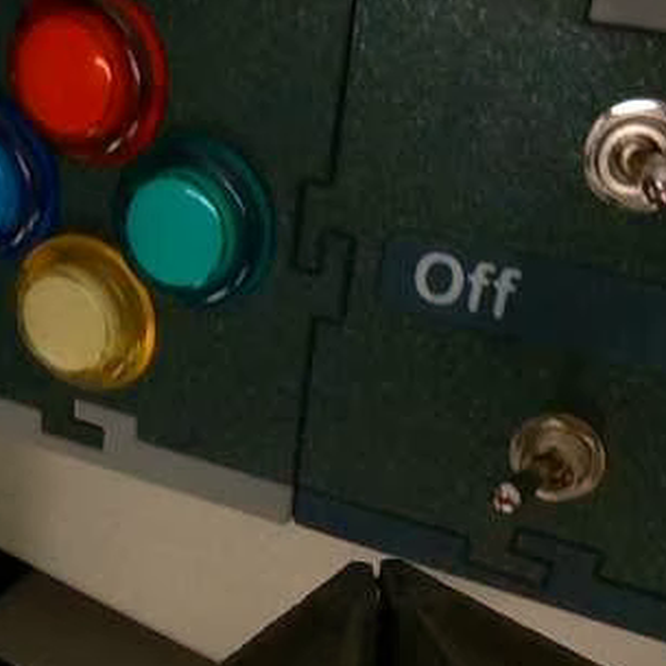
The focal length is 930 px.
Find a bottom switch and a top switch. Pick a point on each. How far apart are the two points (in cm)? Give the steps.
Bottom switch: at (555, 464), depth ≈ 16.6 cm
Top switch: at (647, 156), depth ≈ 14.4 cm
Difference in the image plane ≈ 4.9 cm
Depth difference = 16.6 − 14.4 = 2.2 cm
Distance = √(difference in the image plane² + depth difference²) = √(4.9² + 2.2²) = 5.4 cm
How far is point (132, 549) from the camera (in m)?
0.326
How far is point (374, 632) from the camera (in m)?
0.123
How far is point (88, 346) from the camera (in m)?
0.189
